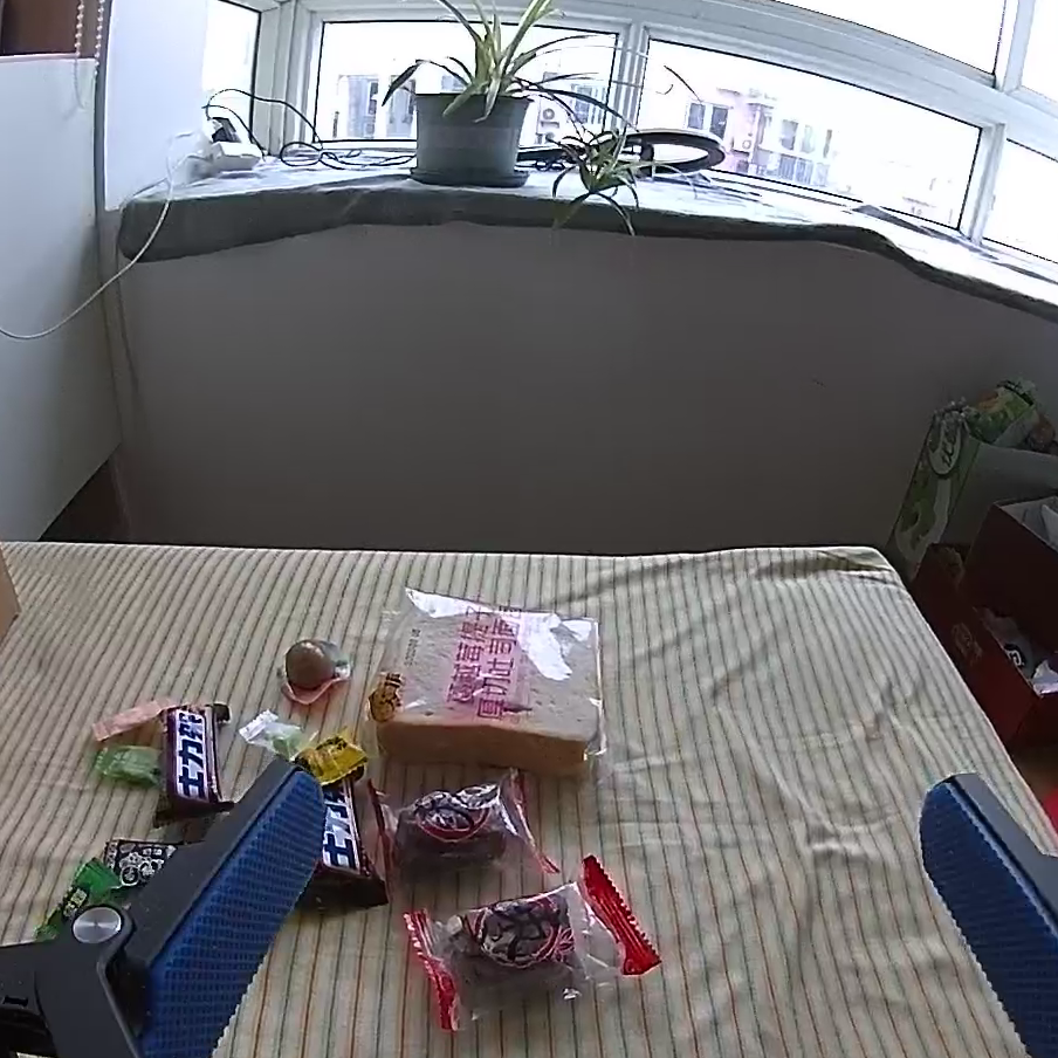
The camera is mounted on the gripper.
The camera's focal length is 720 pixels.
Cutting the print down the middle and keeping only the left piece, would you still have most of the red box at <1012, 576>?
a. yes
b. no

b. no

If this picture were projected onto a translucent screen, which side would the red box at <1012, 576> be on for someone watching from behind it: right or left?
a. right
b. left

b. left

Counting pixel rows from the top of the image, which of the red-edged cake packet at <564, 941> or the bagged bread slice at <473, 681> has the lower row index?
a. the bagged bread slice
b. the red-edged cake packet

a. the bagged bread slice

